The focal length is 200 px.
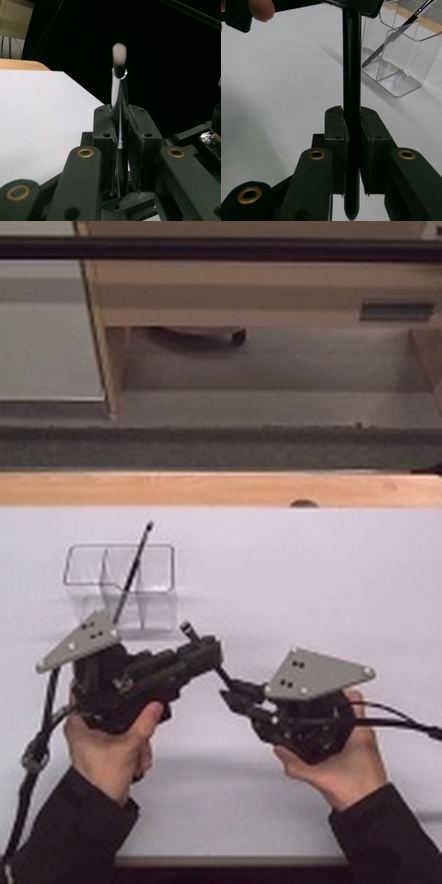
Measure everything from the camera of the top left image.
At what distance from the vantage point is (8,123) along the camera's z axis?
0.307 m

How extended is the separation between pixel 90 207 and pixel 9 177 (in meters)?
0.225

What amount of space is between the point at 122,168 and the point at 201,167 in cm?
4.2

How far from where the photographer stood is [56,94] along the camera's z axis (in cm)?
47.4

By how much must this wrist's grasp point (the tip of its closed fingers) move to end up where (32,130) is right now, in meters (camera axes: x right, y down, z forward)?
(-0.133, 0.027, 0.211)

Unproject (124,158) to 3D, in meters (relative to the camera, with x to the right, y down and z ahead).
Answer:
(0.007, 0.023, 0.097)

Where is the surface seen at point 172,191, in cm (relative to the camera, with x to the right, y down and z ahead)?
(1.9, 2.5, 6.3)

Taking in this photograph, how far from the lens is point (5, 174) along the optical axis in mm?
232

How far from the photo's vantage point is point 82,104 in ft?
1.629

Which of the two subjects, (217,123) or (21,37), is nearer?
(217,123)

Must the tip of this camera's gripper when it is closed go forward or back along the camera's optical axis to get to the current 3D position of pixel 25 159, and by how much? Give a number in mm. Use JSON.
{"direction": "forward", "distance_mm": 154}

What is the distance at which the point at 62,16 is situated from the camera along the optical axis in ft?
4.456

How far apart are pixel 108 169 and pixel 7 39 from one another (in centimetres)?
189.4

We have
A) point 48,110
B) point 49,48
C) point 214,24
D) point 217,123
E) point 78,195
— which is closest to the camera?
point 78,195

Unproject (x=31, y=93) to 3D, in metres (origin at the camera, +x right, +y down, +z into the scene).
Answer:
(-0.170, -0.037, 0.418)

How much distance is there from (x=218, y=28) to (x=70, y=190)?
106.7 centimetres

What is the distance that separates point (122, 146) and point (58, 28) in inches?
58.26

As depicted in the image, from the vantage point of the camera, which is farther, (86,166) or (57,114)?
(57,114)

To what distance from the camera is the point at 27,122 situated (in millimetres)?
332

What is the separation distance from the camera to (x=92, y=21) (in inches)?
51.32

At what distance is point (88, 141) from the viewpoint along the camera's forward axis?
0.288 feet

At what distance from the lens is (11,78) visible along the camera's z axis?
0.427 metres

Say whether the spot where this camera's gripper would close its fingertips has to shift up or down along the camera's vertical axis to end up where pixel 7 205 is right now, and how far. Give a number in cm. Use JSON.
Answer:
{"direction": "down", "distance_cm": 1.8}

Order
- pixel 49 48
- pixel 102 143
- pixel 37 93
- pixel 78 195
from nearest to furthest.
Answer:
pixel 78 195 → pixel 102 143 → pixel 37 93 → pixel 49 48

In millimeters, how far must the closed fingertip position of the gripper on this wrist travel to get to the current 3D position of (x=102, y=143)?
35

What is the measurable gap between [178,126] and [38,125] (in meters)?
0.879

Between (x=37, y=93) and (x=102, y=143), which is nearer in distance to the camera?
(x=102, y=143)
